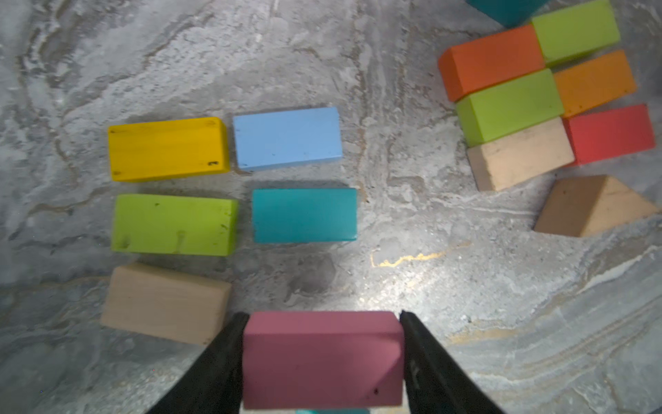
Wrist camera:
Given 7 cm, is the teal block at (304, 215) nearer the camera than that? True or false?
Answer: false
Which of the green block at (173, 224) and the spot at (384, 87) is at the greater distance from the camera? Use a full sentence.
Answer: Between the green block at (173, 224) and the spot at (384, 87), the greater distance from the camera belongs to the spot at (384, 87).
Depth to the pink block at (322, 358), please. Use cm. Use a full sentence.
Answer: The pink block at (322, 358) appears at a camera distance of 8.3 cm.
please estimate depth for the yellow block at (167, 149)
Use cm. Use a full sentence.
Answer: The yellow block at (167, 149) is at a depth of 12.7 cm.
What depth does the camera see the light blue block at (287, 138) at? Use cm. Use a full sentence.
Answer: The camera sees the light blue block at (287, 138) at a depth of 13.2 cm.
